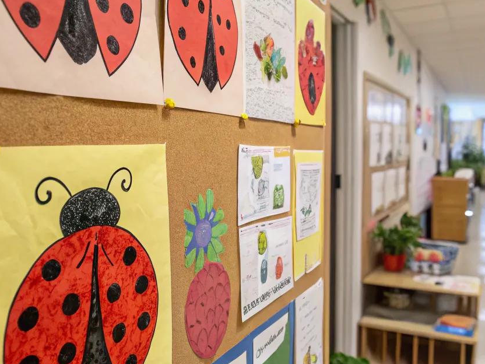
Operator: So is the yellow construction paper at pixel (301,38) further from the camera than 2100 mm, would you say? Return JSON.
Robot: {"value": false}
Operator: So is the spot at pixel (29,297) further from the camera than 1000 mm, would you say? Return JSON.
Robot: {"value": false}
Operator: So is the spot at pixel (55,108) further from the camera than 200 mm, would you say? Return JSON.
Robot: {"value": true}
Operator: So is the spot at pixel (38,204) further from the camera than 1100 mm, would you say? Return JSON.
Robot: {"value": false}
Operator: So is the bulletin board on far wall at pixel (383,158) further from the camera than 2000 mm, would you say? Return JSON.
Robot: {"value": true}
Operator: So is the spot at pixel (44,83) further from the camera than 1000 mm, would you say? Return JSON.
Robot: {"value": false}
